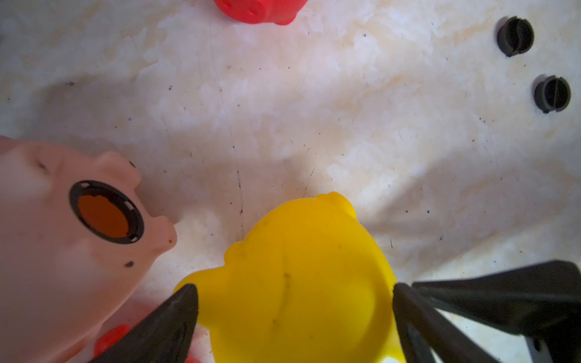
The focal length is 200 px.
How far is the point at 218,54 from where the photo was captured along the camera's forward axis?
0.592ft

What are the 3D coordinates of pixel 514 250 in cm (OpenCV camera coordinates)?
(22.7, 6.9, 20.9)

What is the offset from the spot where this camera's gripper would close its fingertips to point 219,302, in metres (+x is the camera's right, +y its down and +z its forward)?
(-0.036, 0.006, 0.004)

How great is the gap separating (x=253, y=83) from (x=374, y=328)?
7.25 inches

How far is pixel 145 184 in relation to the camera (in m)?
0.17

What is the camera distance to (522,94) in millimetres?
214

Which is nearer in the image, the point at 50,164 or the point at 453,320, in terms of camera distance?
the point at 50,164

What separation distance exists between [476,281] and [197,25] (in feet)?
0.91

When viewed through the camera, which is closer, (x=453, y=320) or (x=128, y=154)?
(x=128, y=154)

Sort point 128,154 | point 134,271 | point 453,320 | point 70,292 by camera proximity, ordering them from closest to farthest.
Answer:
point 70,292 < point 134,271 < point 128,154 < point 453,320

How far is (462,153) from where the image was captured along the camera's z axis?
20.5 cm

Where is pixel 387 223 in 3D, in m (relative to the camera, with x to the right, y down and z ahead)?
(0.090, 0.040, 0.195)

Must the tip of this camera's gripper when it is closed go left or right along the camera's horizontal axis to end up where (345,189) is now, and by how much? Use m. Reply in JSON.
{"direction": "right", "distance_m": 0.049}

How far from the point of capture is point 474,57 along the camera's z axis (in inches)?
8.20

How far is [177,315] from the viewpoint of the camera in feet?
0.26

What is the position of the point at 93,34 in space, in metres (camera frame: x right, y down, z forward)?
(-0.167, -0.113, 0.170)

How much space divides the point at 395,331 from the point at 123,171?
18.7cm

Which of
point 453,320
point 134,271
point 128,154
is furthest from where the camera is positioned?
point 453,320

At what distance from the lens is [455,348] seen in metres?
0.06

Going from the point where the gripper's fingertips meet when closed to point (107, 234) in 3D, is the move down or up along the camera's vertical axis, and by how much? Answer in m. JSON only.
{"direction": "up", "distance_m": 0.021}

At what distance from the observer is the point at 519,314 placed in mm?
131

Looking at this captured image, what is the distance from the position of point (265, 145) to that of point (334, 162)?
0.07m

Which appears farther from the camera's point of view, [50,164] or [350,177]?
[350,177]

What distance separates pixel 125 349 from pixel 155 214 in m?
0.13

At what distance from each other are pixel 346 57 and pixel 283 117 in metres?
0.08

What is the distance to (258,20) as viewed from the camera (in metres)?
0.14

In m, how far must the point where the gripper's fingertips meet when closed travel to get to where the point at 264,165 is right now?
0.11
